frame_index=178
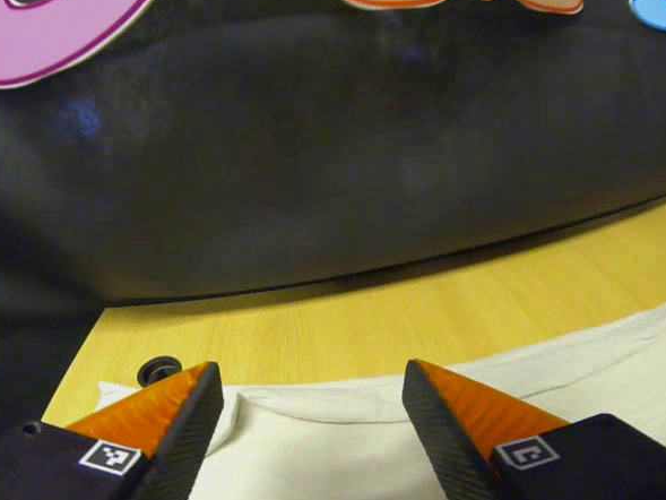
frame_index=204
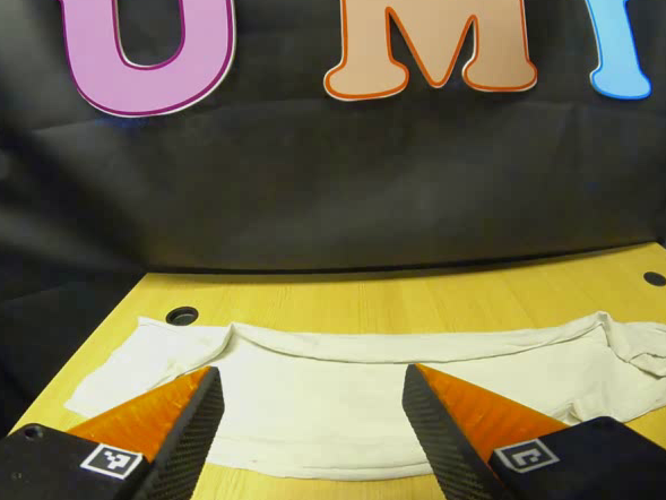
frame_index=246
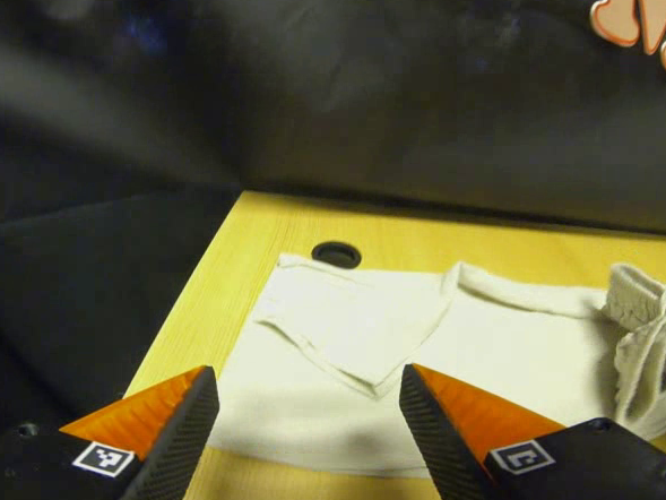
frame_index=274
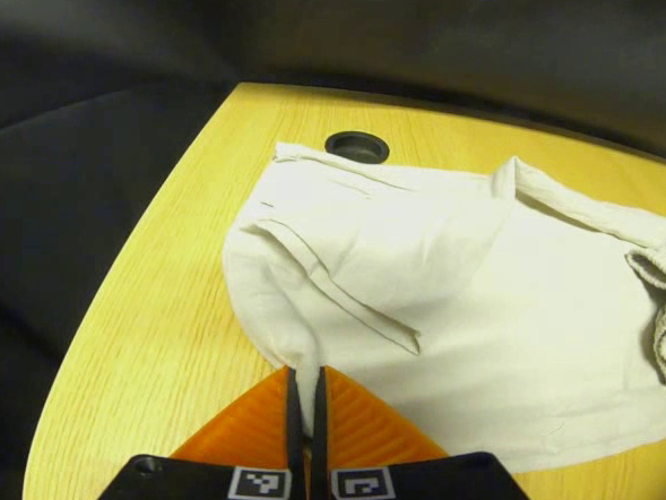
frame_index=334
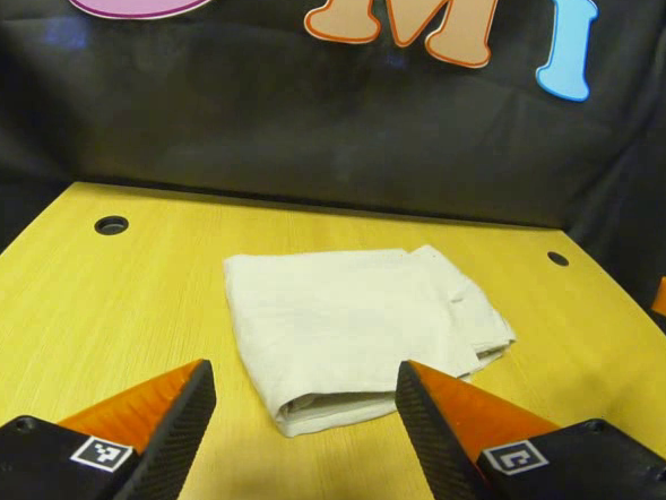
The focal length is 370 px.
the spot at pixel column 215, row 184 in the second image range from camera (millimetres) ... 489
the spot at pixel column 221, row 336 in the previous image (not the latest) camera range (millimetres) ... 176
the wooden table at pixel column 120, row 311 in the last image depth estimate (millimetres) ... 363
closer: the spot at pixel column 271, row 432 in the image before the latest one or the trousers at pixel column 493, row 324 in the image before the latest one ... spot at pixel column 271, row 432 in the image before the latest one
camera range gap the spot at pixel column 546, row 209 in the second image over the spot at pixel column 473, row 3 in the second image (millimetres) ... 186
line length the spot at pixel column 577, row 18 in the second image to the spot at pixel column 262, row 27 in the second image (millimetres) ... 472
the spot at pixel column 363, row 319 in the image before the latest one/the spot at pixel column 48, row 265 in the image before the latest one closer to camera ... spot at pixel column 363, row 319 in the image before the latest one
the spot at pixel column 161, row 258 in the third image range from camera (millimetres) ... 456
